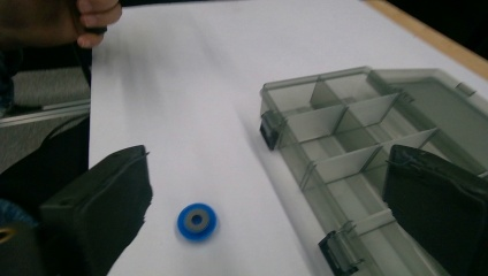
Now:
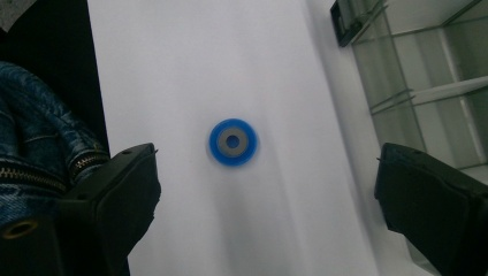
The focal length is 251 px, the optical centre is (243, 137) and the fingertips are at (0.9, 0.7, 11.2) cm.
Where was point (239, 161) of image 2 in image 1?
[202, 235]
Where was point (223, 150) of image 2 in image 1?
[189, 226]
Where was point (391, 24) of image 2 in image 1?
[299, 135]
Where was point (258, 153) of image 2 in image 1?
[218, 229]
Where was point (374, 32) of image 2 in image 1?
[288, 140]
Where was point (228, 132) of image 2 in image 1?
[193, 213]
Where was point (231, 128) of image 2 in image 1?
[195, 209]
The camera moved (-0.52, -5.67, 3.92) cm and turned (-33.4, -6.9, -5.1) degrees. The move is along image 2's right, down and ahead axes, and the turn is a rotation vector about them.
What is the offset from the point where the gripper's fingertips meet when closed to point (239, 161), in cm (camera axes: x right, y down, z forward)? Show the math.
In image 1: (202, 235)
Lens distortion: small
With the camera's turn undone = (202, 235) rotated by (33.4, 6.9, 5.1) degrees = (233, 81)
Parallax in y = 81 - 161 = -80 px
Pixels from centre = 81 - 137 = -56 px
Depth = (focal length * move down - pixels from centre * move ahead) / parallax = (251 * (-5.67) - (-56) * 3.92) / (-80) = (-1423.17 - (-219.52)) / (-80) = -1203.65 / (-80) = 15.0 cm
Right of the camera = (x - centre x) * depth / focal length = (239 - 243) * 15.0 / 251 = -0.2 cm
Down from the camera = (y - centre y) * depth / focal length = (161 - 137) * 15.0 / 251 = 1.4 cm
From the fingertips = (right, down, depth) - fingertips = (-0.2, 1.4, 15.0) - (0.9, 0.7, 11.2) = (-1.1, 0.7, 3.8) cm
Is that point where the fingertips would close? no
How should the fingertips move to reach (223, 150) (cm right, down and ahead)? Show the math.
In image 1: (189, 226)
Lens distortion: small
With the camera's turn undone = (189, 226) rotated by (33.4, 6.9, 5.1) degrees = (221, 71)
Parallax in y = 71 - 150 = -79 px
Pixels from centre = 71 - 137 = -66 px
Depth = (focal length * move down - pixels from centre * move ahead) / parallax = (251 * (-5.67) - (-66) * 3.92) / (-79) = (-1423.17 - (-258.72)) / (-79) = -1164.45 / (-79) = 14.7 cm
Right of the camera = (x - centre x) * depth / focal length = (223 - 243) * 14.7 / 251 = -1.2 cm
Down from the camera = (y - centre y) * depth / focal length = (150 - 137) * 14.7 / 251 = 0.8 cm
From the fingertips = (right, down, depth) - fingertips = (-1.2, 0.8, 14.7) - (0.9, 0.7, 11.2) = (-2.1, 0.1, 3.5) cm
Is that point where the fingertips would close? no
